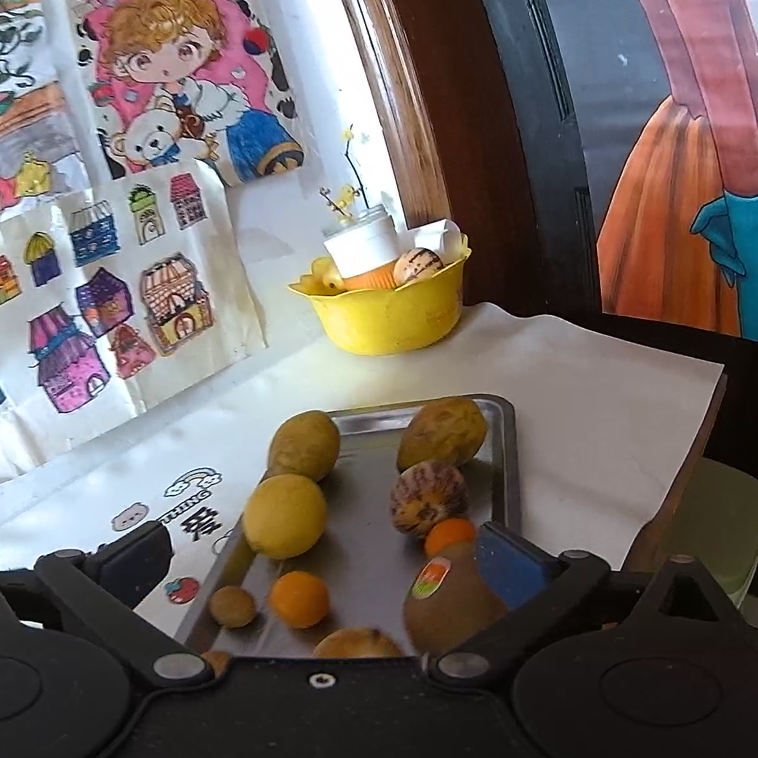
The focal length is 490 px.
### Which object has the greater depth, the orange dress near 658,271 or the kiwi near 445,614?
orange dress

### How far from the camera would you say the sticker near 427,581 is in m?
0.223

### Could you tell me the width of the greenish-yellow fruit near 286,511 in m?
0.056

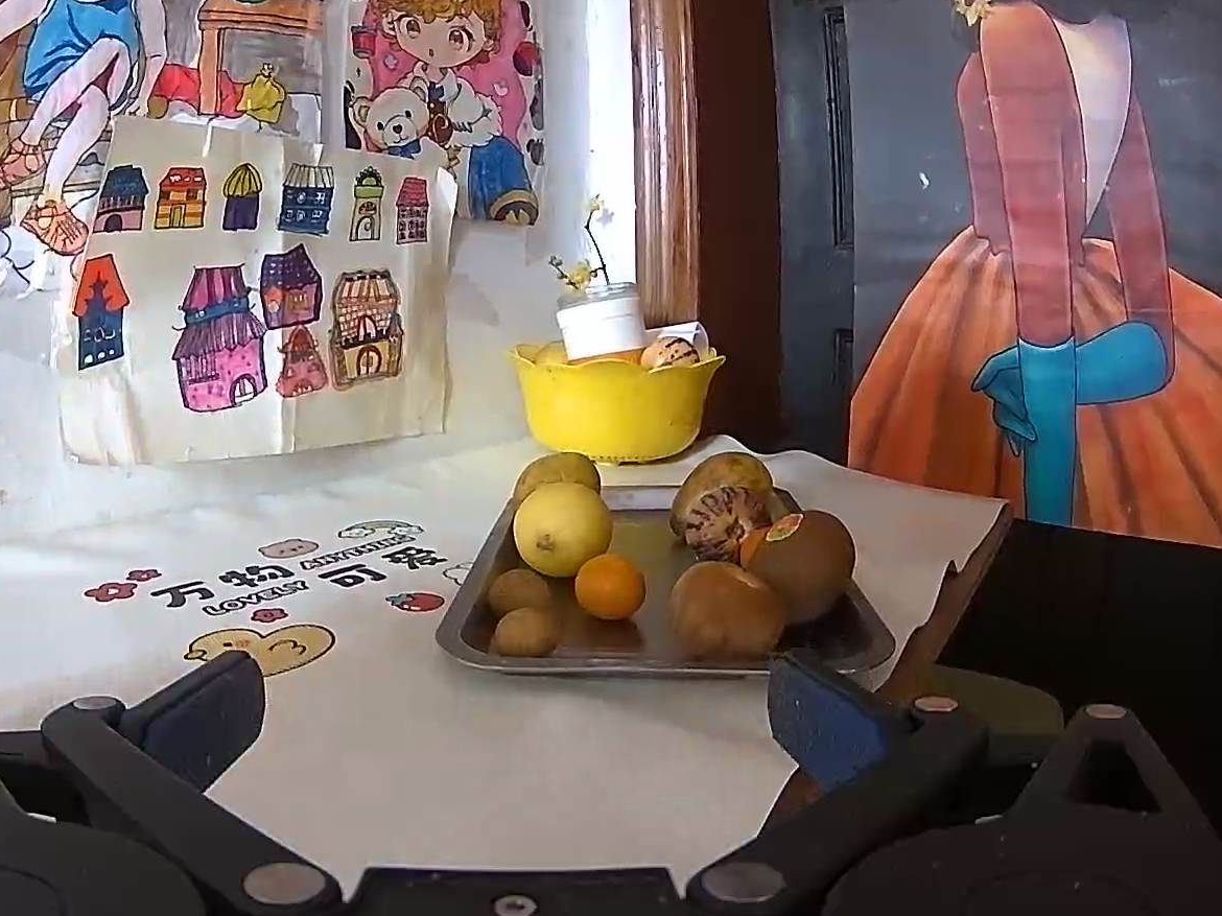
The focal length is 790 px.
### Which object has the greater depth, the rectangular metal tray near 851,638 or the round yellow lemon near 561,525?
round yellow lemon

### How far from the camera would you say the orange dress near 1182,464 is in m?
0.673

